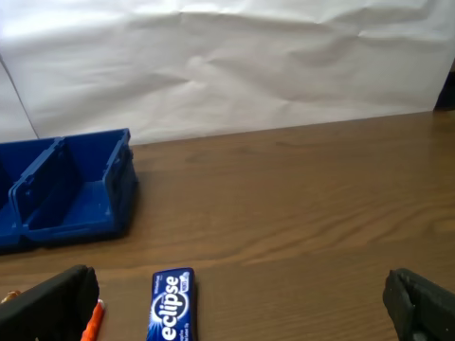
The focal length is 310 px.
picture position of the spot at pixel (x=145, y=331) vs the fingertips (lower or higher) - Lower.
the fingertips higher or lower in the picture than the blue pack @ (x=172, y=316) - Higher.
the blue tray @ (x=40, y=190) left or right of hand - Left.
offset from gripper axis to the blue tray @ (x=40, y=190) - 246 mm left and 118 mm down.
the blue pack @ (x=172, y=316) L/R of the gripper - Left.
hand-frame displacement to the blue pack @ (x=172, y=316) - 60 mm left, 149 mm down and 93 mm forward.
